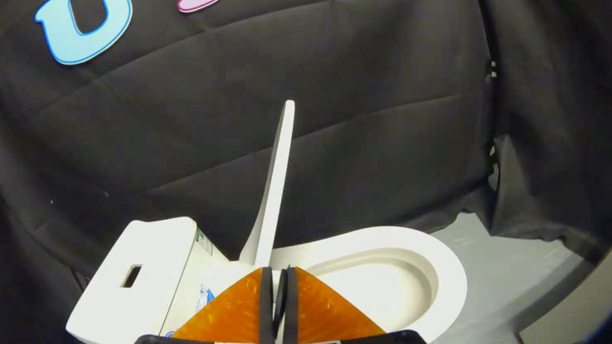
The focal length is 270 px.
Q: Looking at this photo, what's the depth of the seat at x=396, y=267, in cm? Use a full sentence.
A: Looking through the camera, the seat at x=396, y=267 is about 55.9 cm away.
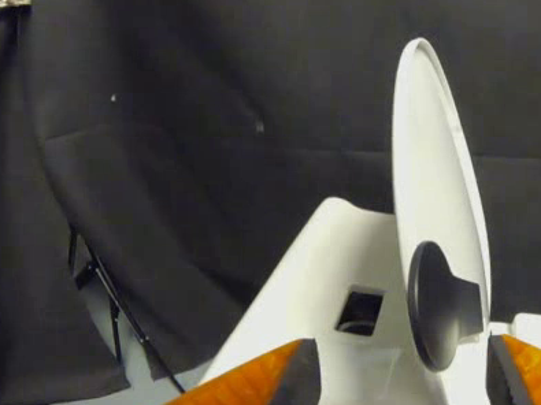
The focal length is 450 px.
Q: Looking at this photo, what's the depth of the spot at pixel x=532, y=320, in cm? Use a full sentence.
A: Looking through the camera, the spot at pixel x=532, y=320 is about 50.1 cm away.
